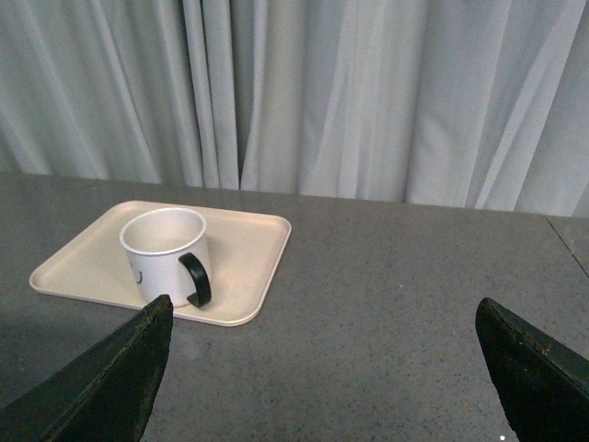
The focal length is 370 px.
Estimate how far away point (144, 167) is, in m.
0.71
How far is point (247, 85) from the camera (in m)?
0.59
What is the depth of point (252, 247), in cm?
53.1
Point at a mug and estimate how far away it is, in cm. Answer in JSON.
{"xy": [162, 239], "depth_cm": 45.8}
